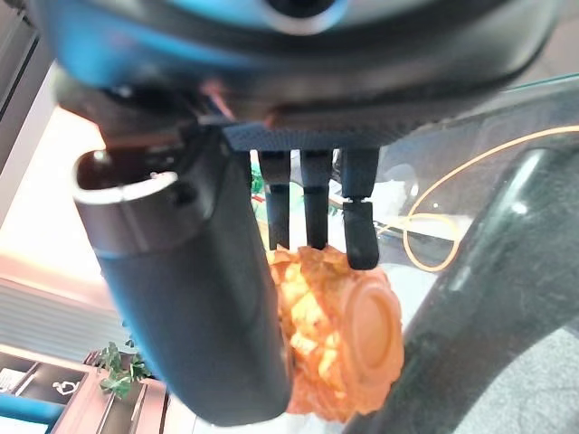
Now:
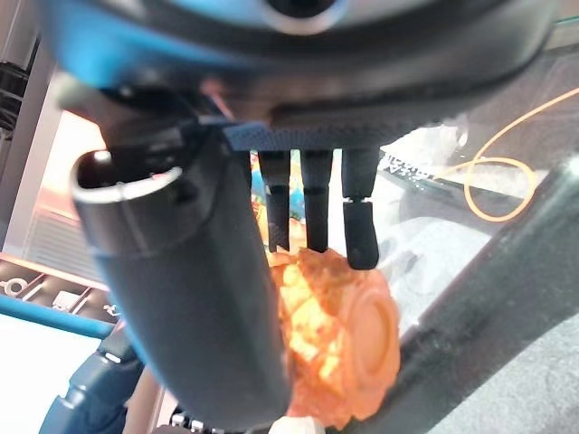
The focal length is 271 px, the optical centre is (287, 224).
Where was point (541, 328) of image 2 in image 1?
[482, 379]
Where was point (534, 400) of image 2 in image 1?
out of view
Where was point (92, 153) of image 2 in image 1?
on the gripper
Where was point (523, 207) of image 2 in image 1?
[453, 258]
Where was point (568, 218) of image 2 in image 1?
[490, 267]
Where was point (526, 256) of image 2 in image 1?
[461, 305]
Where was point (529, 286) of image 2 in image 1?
[467, 335]
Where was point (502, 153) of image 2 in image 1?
[431, 209]
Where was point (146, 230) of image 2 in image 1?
on the gripper
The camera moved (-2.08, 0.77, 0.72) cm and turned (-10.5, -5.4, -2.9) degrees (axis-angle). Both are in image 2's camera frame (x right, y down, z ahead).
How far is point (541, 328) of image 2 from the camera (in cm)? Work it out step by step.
Match in image 1: (482, 379)
Lens distortion: small
With the camera's turn undone = (482, 379) rotated by (10.5, 5.4, 2.9) degrees = (497, 337)
Disparity in x = 497 − 541 = -44 px
Pixels from centre = 497 − 287 = 210 px
Depth = (focal length × move right − pixels from centre × move ahead) / disparity = (271 × (-2.08) − 210 × 0.72) / (-44) = (-563.68 − 151.2) / (-44) = -714.88 / (-44) = 16.2 cm
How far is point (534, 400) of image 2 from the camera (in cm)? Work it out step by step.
Match in image 1: out of view, so can't triangulate
Estimated depth ≈ 14.2 cm
